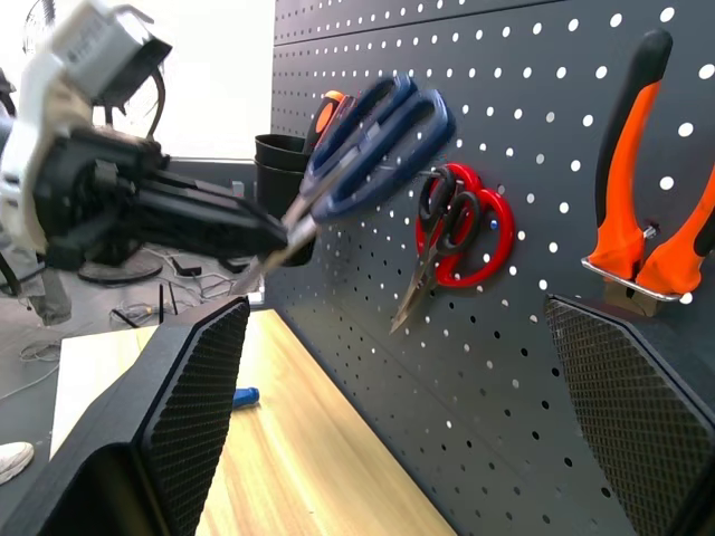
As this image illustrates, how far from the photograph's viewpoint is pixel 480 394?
34.7 centimetres

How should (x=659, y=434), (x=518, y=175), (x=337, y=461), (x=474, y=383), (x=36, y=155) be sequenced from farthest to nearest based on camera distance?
(x=337, y=461) > (x=474, y=383) > (x=518, y=175) > (x=36, y=155) > (x=659, y=434)

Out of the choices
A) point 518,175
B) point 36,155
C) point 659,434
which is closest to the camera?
point 659,434

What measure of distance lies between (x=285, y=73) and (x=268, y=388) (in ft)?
1.412

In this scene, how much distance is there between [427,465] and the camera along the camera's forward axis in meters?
0.434

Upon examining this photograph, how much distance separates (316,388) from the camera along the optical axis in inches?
21.48

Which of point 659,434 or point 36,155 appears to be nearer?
point 659,434

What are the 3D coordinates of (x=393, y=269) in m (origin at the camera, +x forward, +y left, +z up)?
(0.427, -0.041, -0.002)

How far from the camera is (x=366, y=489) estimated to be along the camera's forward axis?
41.7 centimetres

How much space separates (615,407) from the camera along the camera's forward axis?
79 millimetres

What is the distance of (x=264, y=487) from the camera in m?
0.405

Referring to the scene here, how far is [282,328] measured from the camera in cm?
66.2

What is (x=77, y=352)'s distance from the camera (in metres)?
0.576

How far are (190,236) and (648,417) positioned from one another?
0.676 ft

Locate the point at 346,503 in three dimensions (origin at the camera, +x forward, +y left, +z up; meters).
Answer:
(0.401, 0.004, -0.217)

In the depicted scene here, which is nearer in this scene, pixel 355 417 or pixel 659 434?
pixel 659 434

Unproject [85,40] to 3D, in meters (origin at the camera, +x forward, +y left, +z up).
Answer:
(0.185, 0.114, 0.097)

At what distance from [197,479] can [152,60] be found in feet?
0.642

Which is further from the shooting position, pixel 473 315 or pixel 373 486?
pixel 373 486

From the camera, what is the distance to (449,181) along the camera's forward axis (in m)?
0.311

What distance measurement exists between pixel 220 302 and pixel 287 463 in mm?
387

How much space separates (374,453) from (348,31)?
1.459ft

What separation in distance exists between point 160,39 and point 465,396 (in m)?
0.326
